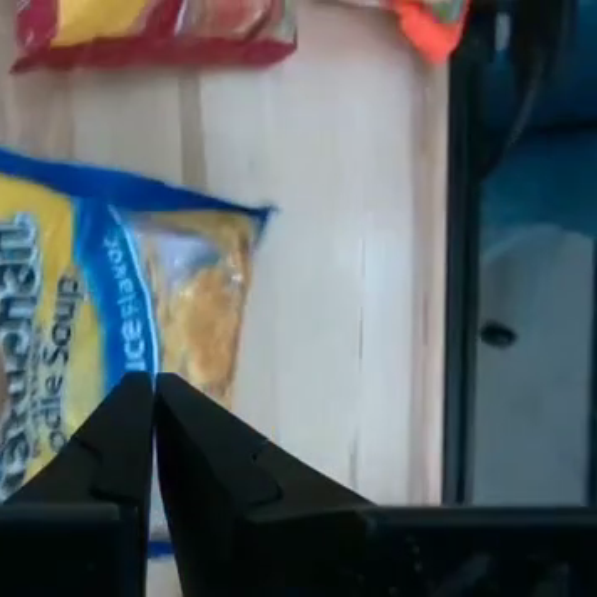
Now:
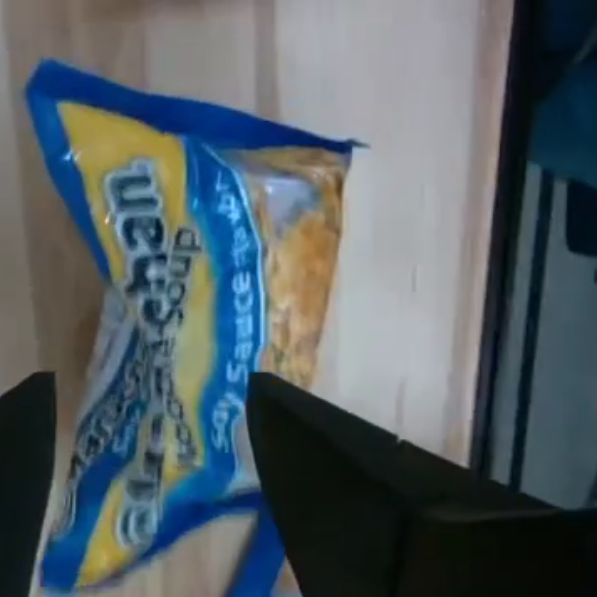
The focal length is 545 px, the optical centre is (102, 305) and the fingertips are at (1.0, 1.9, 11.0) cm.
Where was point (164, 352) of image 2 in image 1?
[48, 388]
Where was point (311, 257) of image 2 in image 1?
[211, 309]
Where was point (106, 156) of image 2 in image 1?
out of view
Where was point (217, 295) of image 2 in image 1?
[104, 339]
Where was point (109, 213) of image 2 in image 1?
out of view
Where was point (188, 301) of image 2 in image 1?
[74, 342]
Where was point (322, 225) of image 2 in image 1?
[225, 281]
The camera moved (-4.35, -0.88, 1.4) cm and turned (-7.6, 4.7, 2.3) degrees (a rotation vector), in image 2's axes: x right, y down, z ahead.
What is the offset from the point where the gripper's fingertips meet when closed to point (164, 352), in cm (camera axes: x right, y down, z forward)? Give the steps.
Same point in image 1: (48, 388)
Lens distortion: small
Without the rotation = (48, 388) rotated by (7.6, -4.7, -2.3) degrees = (5, 319)
Shift in x = 5 − 164 = -159 px
Pixels from centre = 5 − 102 = -97 px
Depth = (focal length × move right − pixels from centre × move ahead) / shift = (545 × (-4.35) − (-97) × 1.4) / (-159) = (-2370.75 − (-135.8)) / (-159) = -2234.95 / (-159) = 14.1 cm
Right of the camera = (x − centre x) × depth / focal length = (164 − 102) × 14.1 / 545 = 1.6 cm
Down from the camera = (y − centre y) × depth / focal length = (352 − 305) × 14.1 / 545 = 1.2 cm
From the fingertips = (right, down, depth) − fingertips = (1.6, 1.2, 14.1) − (1.0, 1.9, 11.0) = (0.6, -0.7, 3.1) cm
Would the fingertips close on that exact spot? no
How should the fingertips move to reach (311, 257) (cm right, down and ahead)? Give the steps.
Same point in image 1: (211, 309)
Lens distortion: small
Without the rotation = (211, 309) rotated by (7.6, -4.7, -2.3) degrees = (164, 233)
Shift in x = 164 − 311 = -147 px
Pixels from centre = 164 − 102 = 62 px
Depth = (focal length × move right − pixels from centre × move ahead) / shift = (545 × (-4.35) − 62 × 1.4) / (-147) = (-2370.75 − 86.8) / (-147) = -2457.55 / (-147) = 16.7 cm
Right of the camera = (x − centre x) × depth / focal length = (311 − 102) × 16.7 / 545 = 6.4 cm
Down from the camera = (y − centre y) × depth / focal length = (257 − 305) × 16.7 / 545 = -1.5 cm
From the fingertips = (right, down, depth) − fingertips = (6.4, -1.5, 16.7) − (1.0, 1.9, 11.0) = (5.4, -3.4, 5.7) cm
Would the fingertips close on that exact spot? no
